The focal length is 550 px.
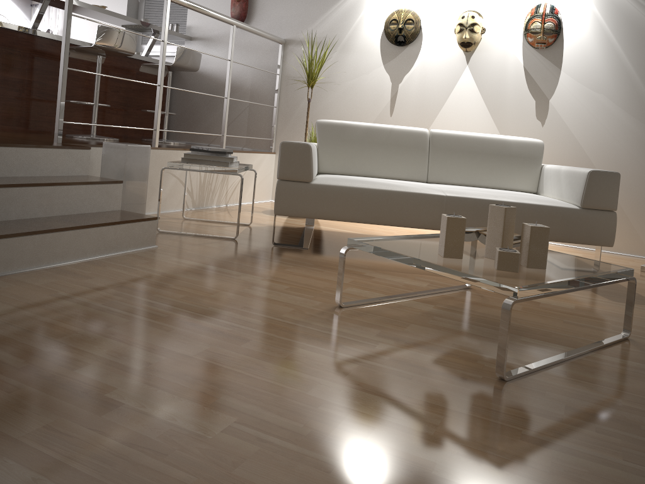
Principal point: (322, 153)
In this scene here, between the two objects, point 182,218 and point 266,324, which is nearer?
point 266,324

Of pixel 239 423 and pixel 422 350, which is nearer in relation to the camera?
pixel 239 423

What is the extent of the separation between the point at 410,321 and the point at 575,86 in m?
2.78

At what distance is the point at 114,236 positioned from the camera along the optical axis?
2.48m

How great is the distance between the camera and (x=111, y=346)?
1.47 metres

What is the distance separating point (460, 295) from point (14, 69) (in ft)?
11.8

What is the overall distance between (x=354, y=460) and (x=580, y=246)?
11.2ft

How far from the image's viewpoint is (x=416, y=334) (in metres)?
1.78

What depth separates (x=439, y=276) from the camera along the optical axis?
265 centimetres

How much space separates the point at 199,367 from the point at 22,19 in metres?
6.48

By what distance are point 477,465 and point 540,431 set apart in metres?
0.24

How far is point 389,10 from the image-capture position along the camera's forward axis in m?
4.63

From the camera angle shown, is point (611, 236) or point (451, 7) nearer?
point (611, 236)

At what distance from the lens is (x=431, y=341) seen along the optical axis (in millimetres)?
1730

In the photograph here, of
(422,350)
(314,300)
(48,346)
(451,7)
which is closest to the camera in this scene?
(48,346)

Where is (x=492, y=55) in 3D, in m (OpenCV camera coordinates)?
(1.31, -0.75, 4.25)

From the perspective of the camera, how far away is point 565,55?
402cm

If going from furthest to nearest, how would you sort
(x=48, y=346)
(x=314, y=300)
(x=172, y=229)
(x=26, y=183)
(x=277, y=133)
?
(x=277, y=133) > (x=172, y=229) > (x=26, y=183) > (x=314, y=300) > (x=48, y=346)

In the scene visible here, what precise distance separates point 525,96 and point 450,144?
1033mm

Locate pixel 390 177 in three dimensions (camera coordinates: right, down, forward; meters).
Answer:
(0.43, 0.15, 3.46)

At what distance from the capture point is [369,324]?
1.84 metres

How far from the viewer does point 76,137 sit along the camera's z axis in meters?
4.13

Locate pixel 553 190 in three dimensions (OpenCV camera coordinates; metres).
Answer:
(1.34, 0.21, 3.20)
